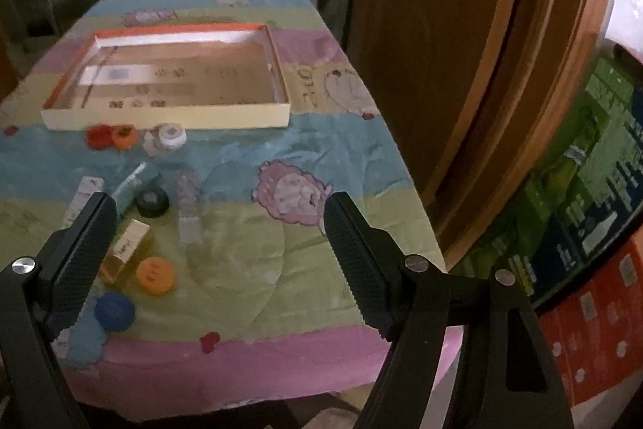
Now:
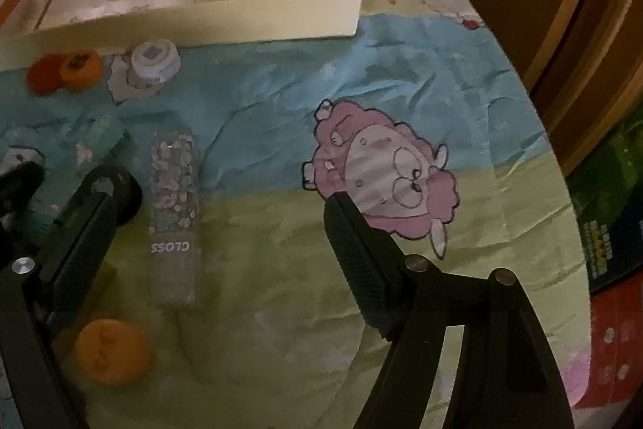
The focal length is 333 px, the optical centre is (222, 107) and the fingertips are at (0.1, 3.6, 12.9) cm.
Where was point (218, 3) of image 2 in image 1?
[208, 106]
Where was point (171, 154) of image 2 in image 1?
[188, 180]
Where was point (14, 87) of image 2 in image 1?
[72, 141]
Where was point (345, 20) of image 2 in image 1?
[281, 118]
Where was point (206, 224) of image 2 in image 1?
[204, 215]
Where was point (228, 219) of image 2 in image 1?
[214, 213]
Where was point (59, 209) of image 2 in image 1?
[123, 209]
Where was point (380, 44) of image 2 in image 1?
[302, 131]
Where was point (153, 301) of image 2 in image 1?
[180, 245]
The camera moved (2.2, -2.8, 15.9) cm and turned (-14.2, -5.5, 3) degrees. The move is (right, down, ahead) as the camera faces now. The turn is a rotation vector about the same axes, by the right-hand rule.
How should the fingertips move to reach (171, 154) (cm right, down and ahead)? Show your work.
Same point in image 1: (188, 180)
Lens distortion: small
With the camera's turn undone = (188, 180) rotated by (14.2, 5.5, -3) degrees = (222, 97)
Disparity in y = 97 - 154 = -57 px
Pixels from centre = 97 - 107 = -10 px
Depth = (focal length × move down - pixels from centre × move ahead) / disparity = (333 × (-2.8) - (-10) × 15.9) / (-57) = (-932.4 - (-159)) / (-57) = -773.4 / (-57) = 13.6 cm
Right of the camera = (x - centre x) × depth / focal length = (171 - 222) × 13.6 / 333 = -2.1 cm
Down from the camera = (y - centre y) × depth / focal length = (154 - 107) × 13.6 / 333 = 1.9 cm
Offset = (right, down, depth) - fingertips = (-2.1, 1.9, 13.6) - (0.1, 3.6, 12.9) = (-2.2, -1.7, 0.7) cm
Between the fingers? maybe
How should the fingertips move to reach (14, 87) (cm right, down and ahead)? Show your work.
Same point in image 1: (72, 141)
Lens distortion: too large to triangulate
Depth ≈ 21.9 cm
Right of the camera ≈ -16.0 cm
Down from the camera ≈ -1.6 cm
Offset = (right, down, depth) - fingertips = (-16.0, -1.6, 21.9) - (0.1, 3.6, 12.9) = (-16.1, -5.2, 9.0) cm
Between the fingers? no
